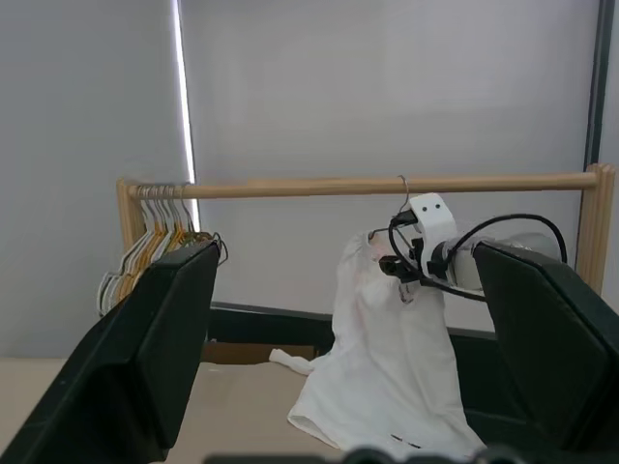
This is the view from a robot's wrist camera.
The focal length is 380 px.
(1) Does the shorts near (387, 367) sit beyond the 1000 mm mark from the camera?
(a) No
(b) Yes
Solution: (a)
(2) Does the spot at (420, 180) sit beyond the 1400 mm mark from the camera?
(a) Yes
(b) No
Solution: (b)
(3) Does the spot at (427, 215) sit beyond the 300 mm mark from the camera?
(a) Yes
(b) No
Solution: (a)
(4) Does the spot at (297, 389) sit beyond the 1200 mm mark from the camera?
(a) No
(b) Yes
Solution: (a)
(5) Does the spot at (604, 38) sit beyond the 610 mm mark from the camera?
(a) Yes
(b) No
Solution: (a)
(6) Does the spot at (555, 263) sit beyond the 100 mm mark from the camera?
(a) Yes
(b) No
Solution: (b)
